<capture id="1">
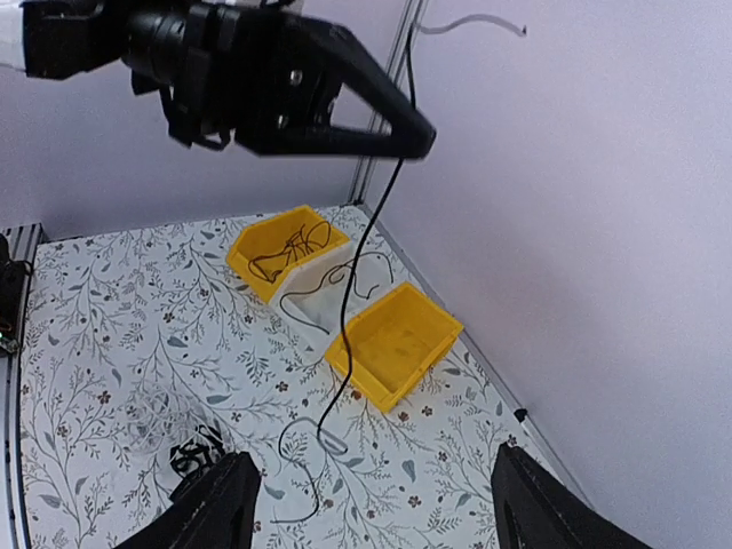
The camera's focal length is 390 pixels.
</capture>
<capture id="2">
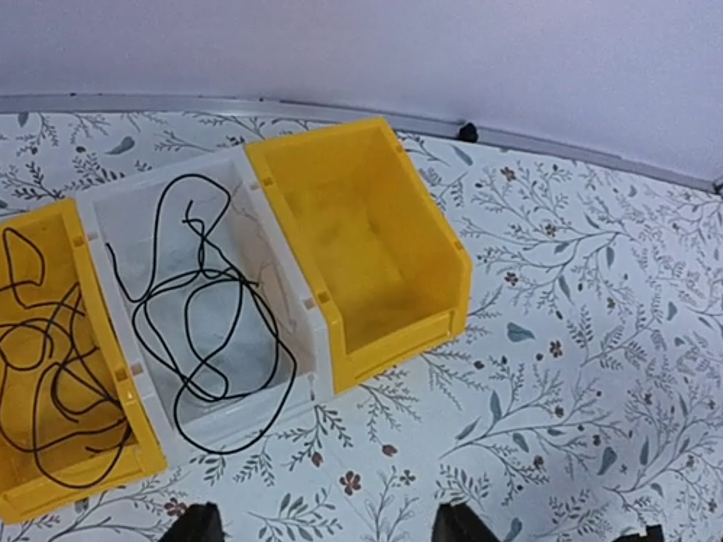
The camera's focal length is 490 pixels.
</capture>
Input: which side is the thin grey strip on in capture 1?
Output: right
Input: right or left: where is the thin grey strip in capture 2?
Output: left
